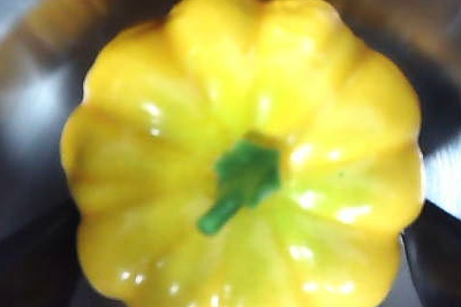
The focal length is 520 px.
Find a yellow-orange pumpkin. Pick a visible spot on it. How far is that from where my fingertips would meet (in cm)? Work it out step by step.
Where the fingertips would meet: pixel (248, 210), depth ≈ 12.3 cm
Yellow-orange pumpkin: pixel (247, 167), depth ≈ 10.1 cm
Ahead = object depth - fingertip depth = 10.1 - 12.3 = -2.2 cm
Right of the fingertips ≈ 0.0 cm
Down from the fingertips ≈ -1.4 cm
Distance = √(ahead² + right² + down²) = √((-2.2)² + 0.0² + (-1.4)²) = 2.6 cm
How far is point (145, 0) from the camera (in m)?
0.120
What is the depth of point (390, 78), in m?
0.105
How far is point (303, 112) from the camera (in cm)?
10.3
